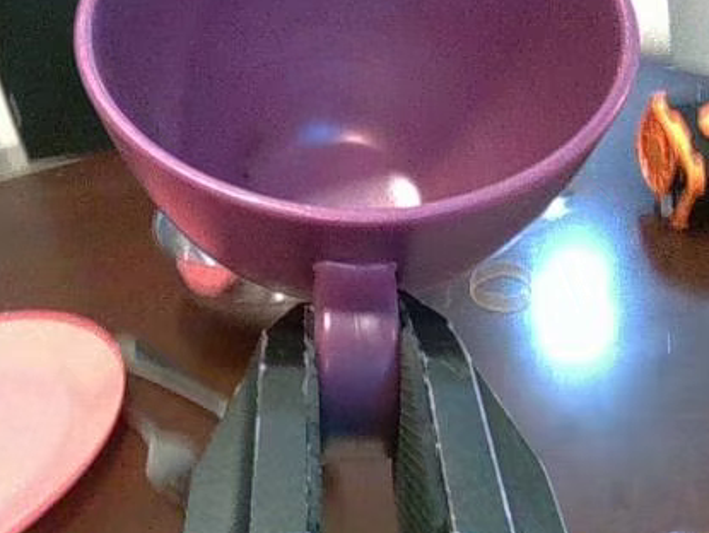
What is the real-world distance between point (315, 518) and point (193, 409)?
29.7 centimetres

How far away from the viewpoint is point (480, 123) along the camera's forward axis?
0.499 ft

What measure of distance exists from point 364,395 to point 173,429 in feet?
0.908

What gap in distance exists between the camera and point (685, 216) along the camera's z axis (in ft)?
1.496

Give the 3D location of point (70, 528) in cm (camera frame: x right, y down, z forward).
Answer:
(-12.2, 11.3, 29.5)

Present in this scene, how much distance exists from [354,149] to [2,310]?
39.3 cm

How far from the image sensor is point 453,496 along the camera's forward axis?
70 millimetres

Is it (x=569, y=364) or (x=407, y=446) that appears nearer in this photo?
(x=407, y=446)

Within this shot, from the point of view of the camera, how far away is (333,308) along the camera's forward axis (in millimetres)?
92

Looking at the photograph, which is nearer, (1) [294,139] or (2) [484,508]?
(2) [484,508]

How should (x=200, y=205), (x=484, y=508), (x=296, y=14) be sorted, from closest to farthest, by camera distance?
(x=484, y=508) → (x=200, y=205) → (x=296, y=14)

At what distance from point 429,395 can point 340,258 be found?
24mm

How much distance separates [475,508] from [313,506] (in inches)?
0.62

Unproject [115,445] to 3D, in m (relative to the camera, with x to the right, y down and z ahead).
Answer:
(-0.118, 0.088, 0.339)

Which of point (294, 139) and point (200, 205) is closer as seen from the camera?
point (200, 205)

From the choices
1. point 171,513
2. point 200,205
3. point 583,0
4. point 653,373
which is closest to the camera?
point 200,205

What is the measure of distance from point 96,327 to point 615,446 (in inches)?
11.42

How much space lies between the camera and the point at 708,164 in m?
0.446

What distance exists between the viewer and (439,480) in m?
0.073

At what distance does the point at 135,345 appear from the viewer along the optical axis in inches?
16.03

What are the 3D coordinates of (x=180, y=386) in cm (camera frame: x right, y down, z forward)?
(-9.3, 6.5, 36.9)

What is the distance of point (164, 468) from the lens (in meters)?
0.319

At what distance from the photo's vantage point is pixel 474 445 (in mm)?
76
